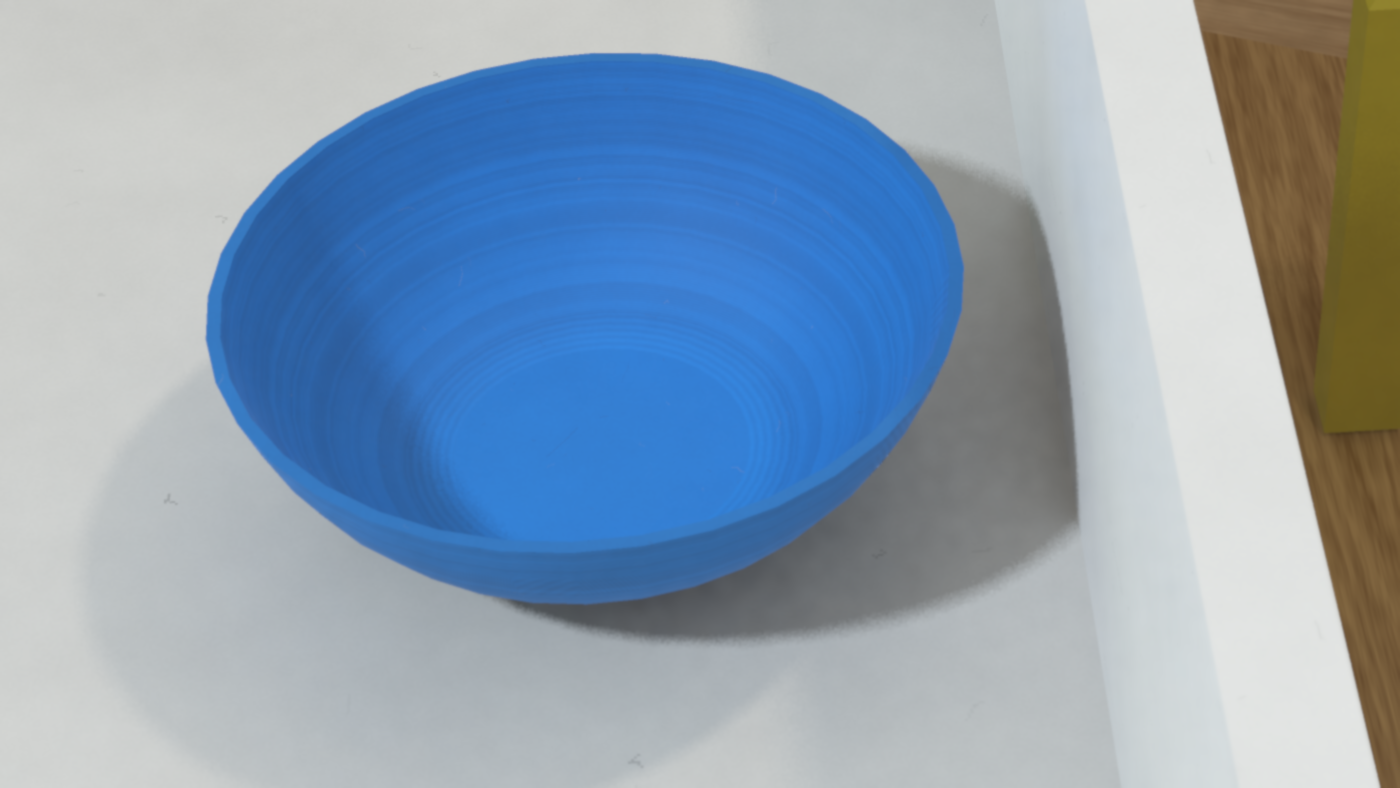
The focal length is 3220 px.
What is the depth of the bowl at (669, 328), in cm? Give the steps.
True size: about 15.3 cm
Endpoints: (206, 328), (955, 328)
Size in pixels = 955 - 206 = 749 px
Depth = focal length * true size / size in pixels = 3220 * 15.3 / 749 = 65.8 cm
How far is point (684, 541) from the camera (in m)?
0.611
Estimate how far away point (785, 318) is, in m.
0.713
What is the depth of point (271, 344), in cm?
68.3
